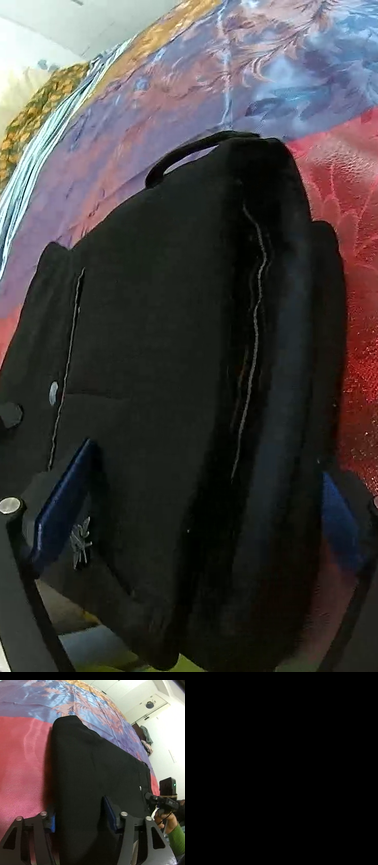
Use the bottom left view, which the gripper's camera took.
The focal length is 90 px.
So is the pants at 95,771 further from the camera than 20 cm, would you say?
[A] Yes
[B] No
[B] No
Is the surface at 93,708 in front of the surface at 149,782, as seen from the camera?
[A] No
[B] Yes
[A] No
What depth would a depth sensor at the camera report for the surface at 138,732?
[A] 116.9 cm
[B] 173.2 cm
[B] 173.2 cm
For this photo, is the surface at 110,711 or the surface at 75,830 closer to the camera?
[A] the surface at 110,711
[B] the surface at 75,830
[B] the surface at 75,830
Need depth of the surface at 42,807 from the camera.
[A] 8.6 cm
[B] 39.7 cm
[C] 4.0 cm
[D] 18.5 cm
[A] 8.6 cm
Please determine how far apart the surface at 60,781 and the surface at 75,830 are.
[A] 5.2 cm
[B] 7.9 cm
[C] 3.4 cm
[A] 5.2 cm
